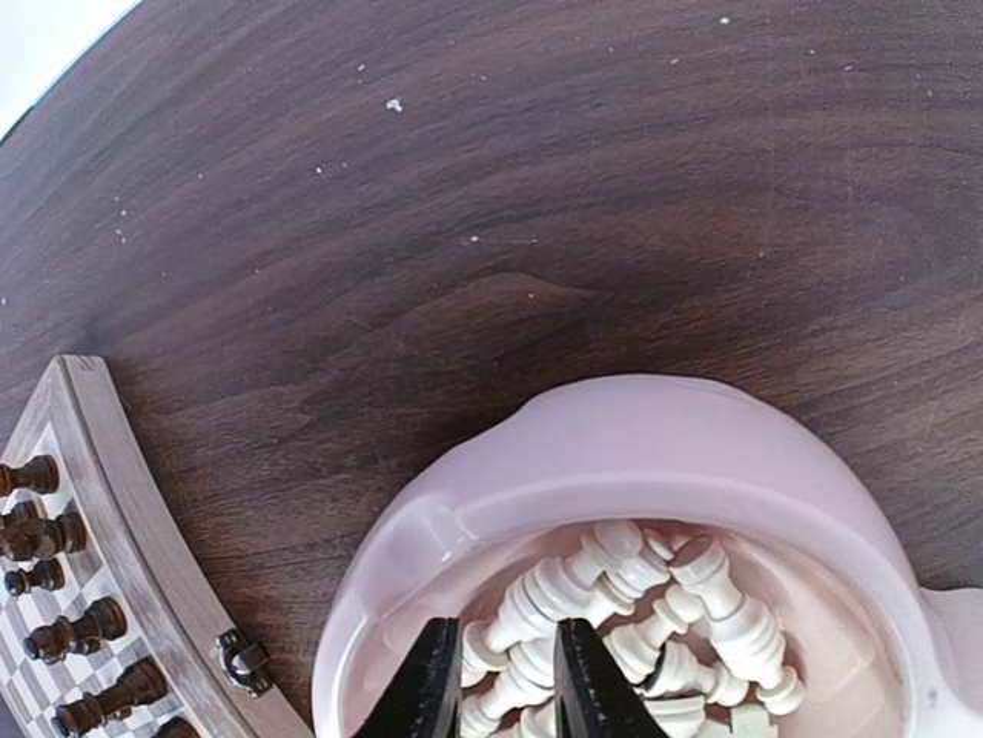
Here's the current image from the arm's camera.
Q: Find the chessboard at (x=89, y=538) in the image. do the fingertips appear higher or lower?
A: Lower.
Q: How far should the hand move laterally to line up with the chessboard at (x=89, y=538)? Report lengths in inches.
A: Left: 6.3 inches.
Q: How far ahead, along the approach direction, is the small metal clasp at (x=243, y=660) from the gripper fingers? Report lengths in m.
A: 0.031 meters.
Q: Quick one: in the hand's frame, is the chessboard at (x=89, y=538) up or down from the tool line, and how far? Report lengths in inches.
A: Down: 1.4 inches.
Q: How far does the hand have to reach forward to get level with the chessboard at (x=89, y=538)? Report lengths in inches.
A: 1.9 inches.
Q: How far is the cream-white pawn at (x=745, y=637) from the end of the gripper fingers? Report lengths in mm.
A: 61 millimeters.
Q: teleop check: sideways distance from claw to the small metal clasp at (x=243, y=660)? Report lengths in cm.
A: Left: 9.1 centimeters.
